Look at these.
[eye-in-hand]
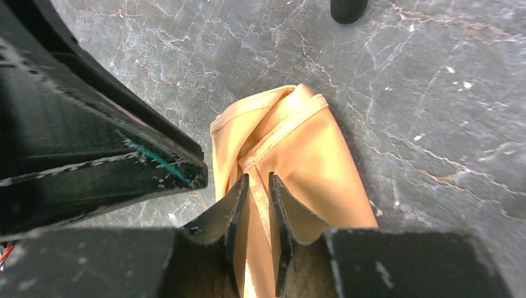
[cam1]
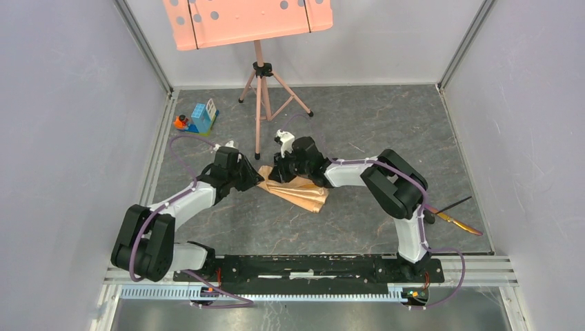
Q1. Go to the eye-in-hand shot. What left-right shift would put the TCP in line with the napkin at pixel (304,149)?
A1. right 2.6 cm

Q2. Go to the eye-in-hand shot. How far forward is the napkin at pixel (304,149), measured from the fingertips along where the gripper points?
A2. approximately 1.5 cm

